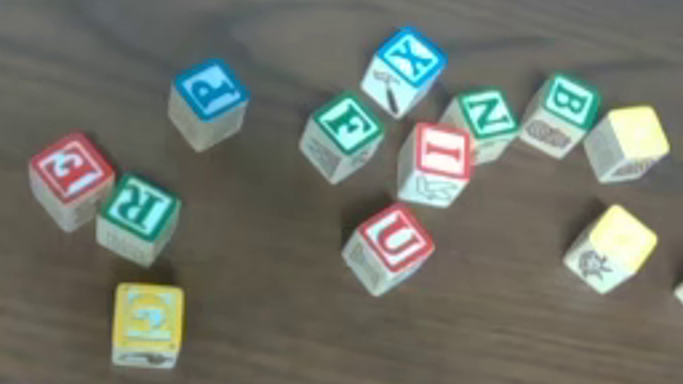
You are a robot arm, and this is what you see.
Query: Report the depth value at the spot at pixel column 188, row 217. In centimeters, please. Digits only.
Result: 44.2
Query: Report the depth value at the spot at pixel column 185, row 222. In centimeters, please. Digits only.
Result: 44.0
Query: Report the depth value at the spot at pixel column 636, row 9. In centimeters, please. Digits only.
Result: 59.3
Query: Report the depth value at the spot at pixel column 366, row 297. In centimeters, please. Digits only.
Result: 44.7
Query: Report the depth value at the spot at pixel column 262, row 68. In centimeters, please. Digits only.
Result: 49.7
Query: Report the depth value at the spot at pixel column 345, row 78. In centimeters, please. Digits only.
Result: 50.8
